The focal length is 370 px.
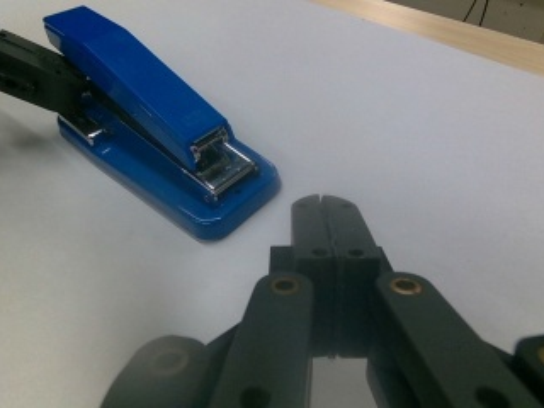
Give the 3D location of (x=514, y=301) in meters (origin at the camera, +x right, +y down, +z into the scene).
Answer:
(0.092, 0.037, 0.135)

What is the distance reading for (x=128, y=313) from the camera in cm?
14.0

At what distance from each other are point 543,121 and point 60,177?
0.265 m

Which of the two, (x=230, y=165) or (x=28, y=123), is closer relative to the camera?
(x=230, y=165)

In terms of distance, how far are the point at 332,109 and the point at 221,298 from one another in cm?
13.3

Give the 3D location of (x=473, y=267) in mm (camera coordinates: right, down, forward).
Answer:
(81, 26, 145)

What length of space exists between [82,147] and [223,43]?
142 mm

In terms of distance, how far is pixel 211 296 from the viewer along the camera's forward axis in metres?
0.143

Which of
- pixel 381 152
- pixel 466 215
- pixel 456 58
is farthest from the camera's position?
pixel 456 58

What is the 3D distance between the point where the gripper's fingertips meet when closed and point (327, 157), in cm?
8.8

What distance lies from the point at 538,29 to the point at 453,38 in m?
1.089

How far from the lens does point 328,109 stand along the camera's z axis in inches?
8.68

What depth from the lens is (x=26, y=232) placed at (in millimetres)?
168

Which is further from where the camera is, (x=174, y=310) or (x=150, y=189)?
(x=150, y=189)

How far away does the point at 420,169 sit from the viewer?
0.602ft

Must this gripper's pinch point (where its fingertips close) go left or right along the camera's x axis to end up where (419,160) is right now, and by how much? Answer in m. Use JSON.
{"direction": "right", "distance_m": 0.062}

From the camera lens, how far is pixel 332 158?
0.629 ft

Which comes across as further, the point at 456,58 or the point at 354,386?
the point at 456,58

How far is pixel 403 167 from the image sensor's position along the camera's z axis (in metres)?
0.185

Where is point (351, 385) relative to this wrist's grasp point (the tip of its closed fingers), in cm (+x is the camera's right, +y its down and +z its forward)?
(1.2, 5.3, 0.7)

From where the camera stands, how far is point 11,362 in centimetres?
13.0

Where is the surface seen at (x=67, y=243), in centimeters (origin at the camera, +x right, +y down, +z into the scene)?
(-8.8, 1.7, 16.3)

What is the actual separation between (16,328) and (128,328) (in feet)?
0.135

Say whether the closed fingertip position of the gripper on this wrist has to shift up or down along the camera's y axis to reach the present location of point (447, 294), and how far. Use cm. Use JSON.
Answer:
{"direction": "down", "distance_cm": 2.8}

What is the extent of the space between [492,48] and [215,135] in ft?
0.919

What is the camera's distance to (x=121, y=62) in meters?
0.163

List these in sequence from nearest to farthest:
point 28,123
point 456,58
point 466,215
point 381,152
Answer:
point 466,215 < point 381,152 < point 28,123 < point 456,58
